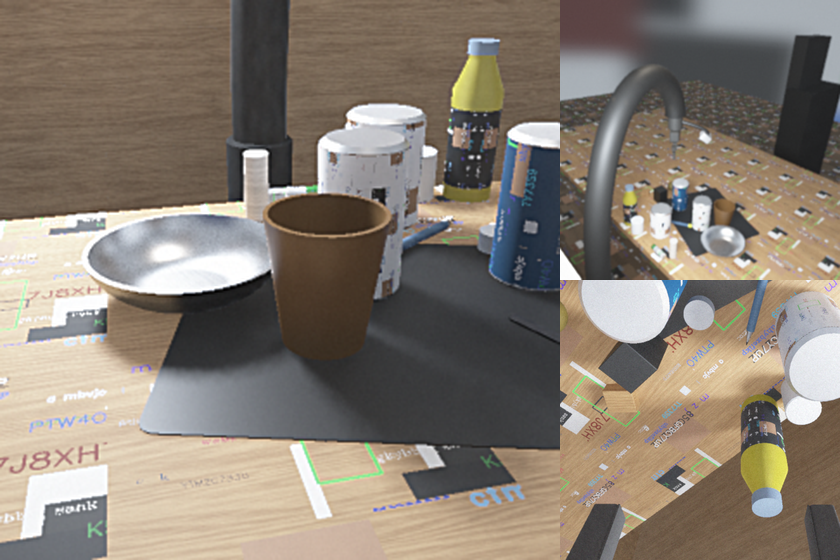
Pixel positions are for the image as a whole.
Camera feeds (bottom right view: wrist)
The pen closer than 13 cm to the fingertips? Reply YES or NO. NO
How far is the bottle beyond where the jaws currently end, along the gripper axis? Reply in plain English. Approx. 17.1 cm.
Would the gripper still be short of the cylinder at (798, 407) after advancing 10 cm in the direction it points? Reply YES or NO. YES
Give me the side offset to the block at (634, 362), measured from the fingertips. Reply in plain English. Something like 10.0 cm to the left.
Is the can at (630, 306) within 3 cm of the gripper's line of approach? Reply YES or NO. NO
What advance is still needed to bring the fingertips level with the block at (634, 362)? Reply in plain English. Looks like 22.2 cm.
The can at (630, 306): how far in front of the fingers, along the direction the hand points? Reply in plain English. It's 16.6 cm.
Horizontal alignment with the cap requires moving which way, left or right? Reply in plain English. I'm going with left.
